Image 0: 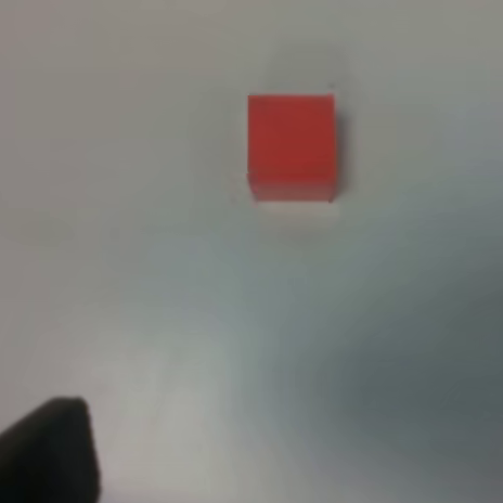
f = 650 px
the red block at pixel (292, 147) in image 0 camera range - 0.270m
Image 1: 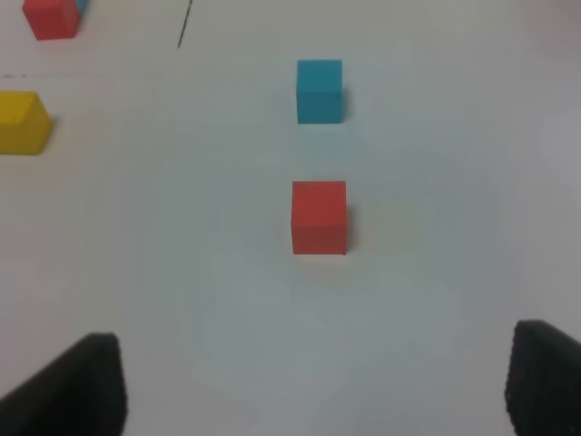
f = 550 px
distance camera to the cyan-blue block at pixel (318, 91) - 0.437m
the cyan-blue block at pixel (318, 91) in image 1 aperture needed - 0.037m
